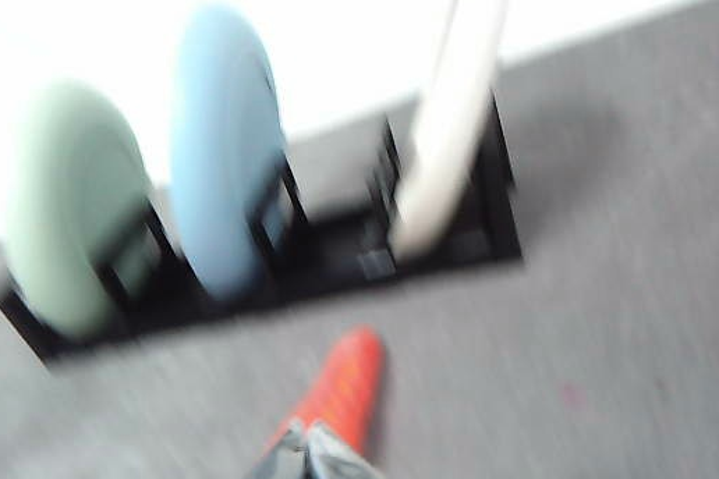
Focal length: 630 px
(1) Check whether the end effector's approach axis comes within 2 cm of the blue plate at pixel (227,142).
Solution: Nope.
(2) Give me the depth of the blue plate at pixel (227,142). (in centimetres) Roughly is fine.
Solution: 40 cm.
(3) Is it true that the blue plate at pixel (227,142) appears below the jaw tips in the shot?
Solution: Nope.
